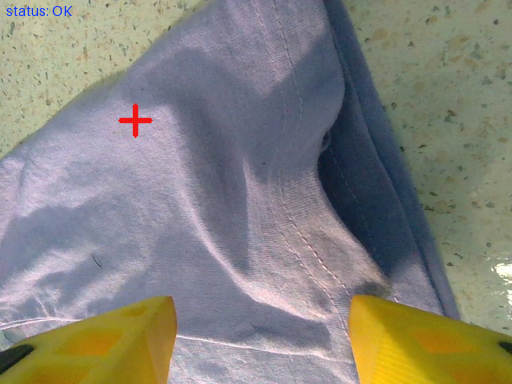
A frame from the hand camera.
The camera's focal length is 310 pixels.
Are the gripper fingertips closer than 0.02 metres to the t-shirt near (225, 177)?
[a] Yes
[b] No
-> b
